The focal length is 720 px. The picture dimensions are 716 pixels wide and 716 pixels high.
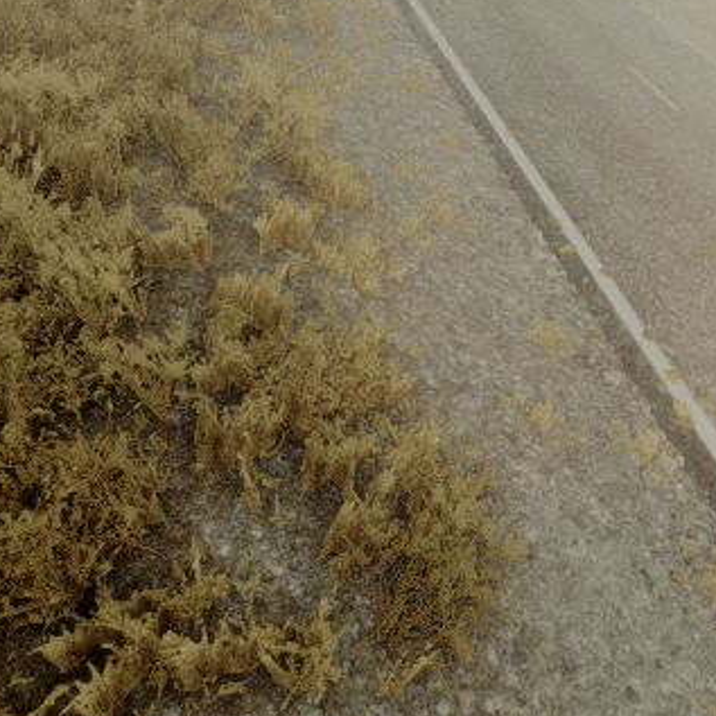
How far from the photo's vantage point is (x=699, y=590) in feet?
14.1

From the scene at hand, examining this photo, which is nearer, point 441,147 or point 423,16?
point 441,147

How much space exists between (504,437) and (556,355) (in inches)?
41.9

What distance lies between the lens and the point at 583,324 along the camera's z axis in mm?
5805

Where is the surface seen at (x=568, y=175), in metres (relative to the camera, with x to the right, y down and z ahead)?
(2.27, -1.98, 7.38)

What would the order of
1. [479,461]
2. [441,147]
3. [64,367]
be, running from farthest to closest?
1. [441,147]
2. [479,461]
3. [64,367]

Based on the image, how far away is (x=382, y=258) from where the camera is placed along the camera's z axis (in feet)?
18.7

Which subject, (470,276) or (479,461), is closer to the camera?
(479,461)

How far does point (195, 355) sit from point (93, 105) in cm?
284

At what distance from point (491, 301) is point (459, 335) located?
58cm

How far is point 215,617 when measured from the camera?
3534 millimetres

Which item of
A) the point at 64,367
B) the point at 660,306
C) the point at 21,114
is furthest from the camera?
the point at 660,306

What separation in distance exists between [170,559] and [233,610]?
15.5 inches

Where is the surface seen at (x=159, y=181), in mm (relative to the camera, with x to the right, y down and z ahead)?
(-1529, -1411, 5691)

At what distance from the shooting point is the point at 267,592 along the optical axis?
3.65 m

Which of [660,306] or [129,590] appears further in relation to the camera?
[660,306]

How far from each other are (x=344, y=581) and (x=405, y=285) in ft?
8.02

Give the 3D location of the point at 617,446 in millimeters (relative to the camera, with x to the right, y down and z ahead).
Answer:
(1761, 564, 4855)

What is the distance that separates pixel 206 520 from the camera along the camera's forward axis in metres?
3.84

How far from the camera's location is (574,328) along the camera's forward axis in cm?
560

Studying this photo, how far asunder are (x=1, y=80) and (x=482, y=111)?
4.99 m

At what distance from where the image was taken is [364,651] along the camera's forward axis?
11.7ft

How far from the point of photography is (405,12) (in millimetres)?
10048
